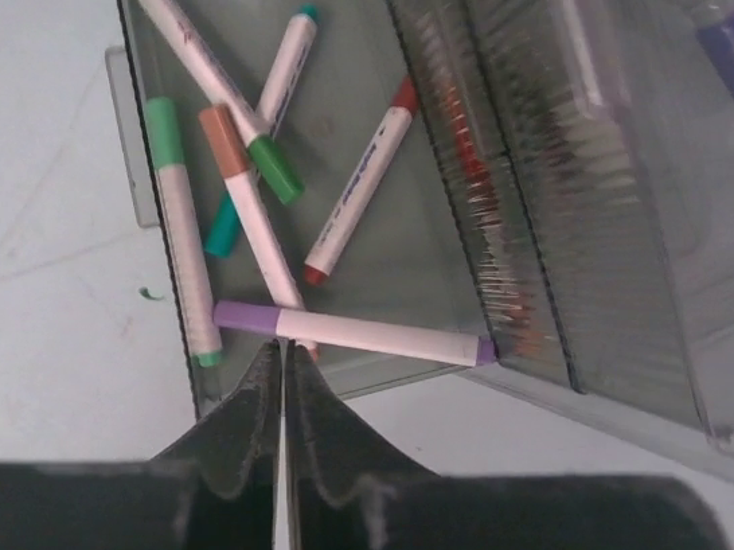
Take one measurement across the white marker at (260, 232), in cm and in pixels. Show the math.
Actual size: about 9.4 cm
Edge pixels: (211, 108), (290, 308)
Apparent size = sqrt((290 - 211)^2 + (308 - 108)^2) = 215 px
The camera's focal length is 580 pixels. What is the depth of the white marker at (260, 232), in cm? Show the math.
Distance = focal length * actual size / apparent size = 580 * 9.4 / 215 = 25.4 cm
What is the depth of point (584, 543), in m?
0.031
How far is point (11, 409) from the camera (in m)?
0.265
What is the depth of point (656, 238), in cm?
14.0
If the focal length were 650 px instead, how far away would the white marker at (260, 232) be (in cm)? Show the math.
Distance = focal length * actual size / apparent size = 650 * 9.4 / 215 = 28.4 cm
